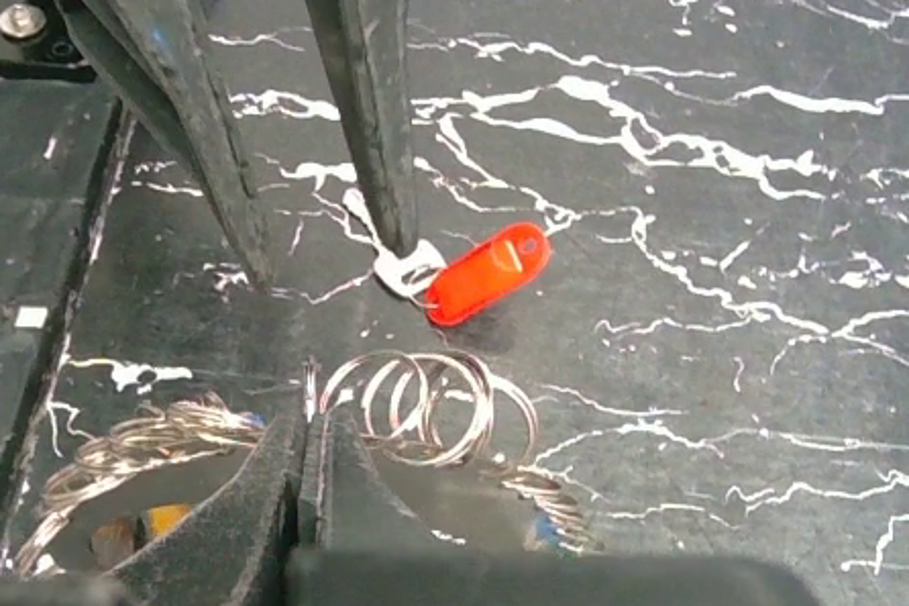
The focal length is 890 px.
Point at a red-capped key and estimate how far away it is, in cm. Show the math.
Pixel: (514, 254)
Endpoints: (427, 313), (545, 237)
Span in the image = sqrt((545 - 427)**2 + (313 - 237)**2) = 140 px
True span ~ 4.8 cm
Depth = focal length * true span / span in the image = 890 * 4.8 / 140 = 30.5 cm
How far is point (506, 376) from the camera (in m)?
0.30
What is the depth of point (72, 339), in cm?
30.3
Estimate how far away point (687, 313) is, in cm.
31.9
